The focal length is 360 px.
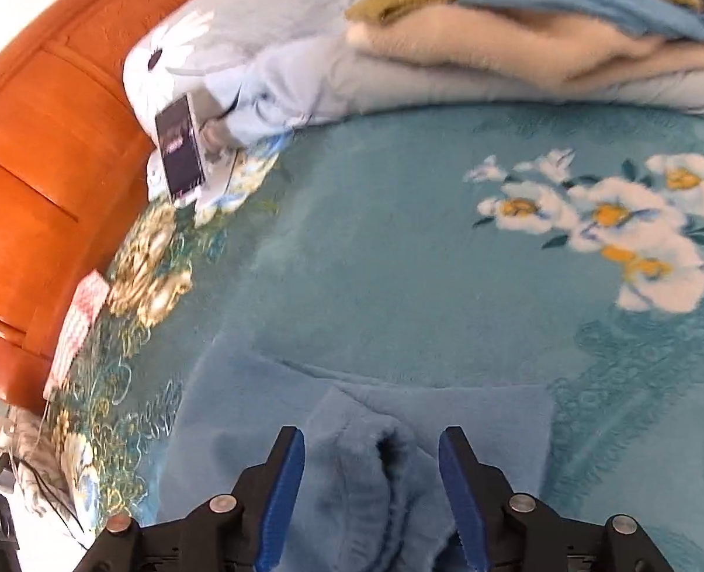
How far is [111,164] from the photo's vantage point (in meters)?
0.606

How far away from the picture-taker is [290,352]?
21.2 cm

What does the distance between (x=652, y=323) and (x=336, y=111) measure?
0.350 m

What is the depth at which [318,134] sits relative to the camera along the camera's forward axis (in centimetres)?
35.2

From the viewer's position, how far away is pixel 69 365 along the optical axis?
0.453 metres

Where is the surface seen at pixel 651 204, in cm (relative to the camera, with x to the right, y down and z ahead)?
(16.8, -5.6, 14.8)

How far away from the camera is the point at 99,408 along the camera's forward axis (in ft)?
1.055

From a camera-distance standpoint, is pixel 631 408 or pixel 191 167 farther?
pixel 191 167

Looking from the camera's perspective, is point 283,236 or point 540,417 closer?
point 540,417

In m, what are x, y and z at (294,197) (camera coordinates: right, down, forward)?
(-0.050, -0.078, 0.303)

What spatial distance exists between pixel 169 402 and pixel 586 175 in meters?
0.341

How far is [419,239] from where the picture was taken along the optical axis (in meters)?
0.208

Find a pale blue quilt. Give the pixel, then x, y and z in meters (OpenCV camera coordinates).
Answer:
[277,83], at (-0.098, -0.269, 0.409)

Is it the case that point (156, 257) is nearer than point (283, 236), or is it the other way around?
point (283, 236)

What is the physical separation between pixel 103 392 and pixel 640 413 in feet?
1.567

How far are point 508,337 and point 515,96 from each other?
0.716 ft

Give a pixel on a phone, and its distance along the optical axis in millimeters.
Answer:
[181, 150], 434 millimeters

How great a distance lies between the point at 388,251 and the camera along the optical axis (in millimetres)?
215

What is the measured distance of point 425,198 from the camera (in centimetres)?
22.5
